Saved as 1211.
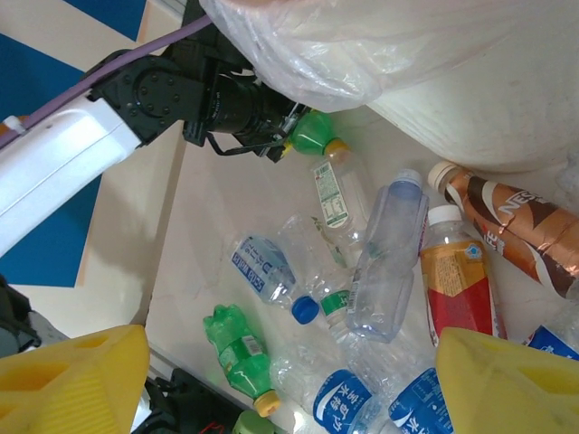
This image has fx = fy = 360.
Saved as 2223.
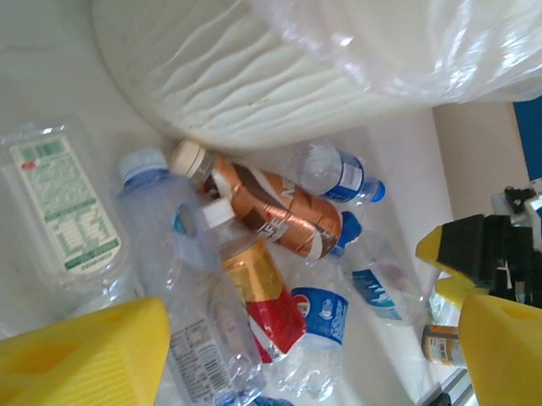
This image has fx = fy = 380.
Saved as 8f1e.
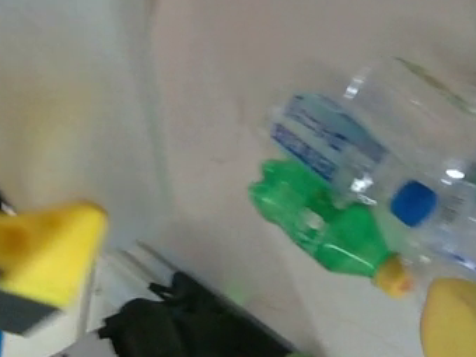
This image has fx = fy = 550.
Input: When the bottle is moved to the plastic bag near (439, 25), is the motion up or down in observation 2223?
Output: Up
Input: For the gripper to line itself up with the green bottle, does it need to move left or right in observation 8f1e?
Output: Right
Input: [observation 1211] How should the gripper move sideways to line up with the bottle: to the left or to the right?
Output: Left
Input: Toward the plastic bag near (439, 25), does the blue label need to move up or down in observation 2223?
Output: Up
